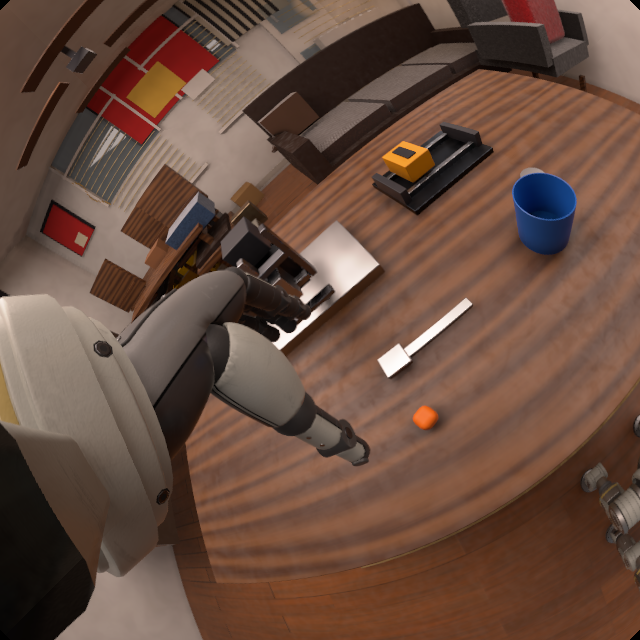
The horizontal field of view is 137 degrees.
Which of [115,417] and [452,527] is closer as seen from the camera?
[115,417]

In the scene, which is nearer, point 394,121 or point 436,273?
point 436,273

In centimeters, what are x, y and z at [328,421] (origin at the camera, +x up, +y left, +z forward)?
(-4.0, -0.3, 10.1)

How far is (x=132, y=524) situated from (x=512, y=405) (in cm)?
38.4

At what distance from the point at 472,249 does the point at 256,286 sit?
0.41 metres

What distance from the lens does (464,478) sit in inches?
10.79

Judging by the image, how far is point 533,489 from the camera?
0.66 m

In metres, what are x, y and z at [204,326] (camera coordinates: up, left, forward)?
(-0.002, 0.033, 0.072)

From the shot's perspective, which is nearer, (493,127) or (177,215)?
(493,127)

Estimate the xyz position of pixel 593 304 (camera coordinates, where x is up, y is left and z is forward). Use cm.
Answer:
(2.2, -38.7, 23.8)

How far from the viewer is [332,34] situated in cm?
186.6

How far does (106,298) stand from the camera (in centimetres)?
203.0

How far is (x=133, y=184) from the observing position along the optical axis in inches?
99.11

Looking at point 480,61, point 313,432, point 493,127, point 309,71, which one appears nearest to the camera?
point 313,432

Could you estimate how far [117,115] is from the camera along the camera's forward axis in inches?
71.84

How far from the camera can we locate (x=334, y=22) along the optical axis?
1.84 meters

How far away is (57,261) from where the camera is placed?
2.49 m

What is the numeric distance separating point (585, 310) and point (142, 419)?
455mm

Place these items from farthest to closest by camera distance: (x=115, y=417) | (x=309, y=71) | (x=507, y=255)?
1. (x=309, y=71)
2. (x=507, y=255)
3. (x=115, y=417)

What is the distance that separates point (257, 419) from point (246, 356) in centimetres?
2.5

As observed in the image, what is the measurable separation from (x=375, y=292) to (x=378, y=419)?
22.8 centimetres

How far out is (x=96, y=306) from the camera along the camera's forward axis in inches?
111.45

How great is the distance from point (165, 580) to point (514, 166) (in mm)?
3408
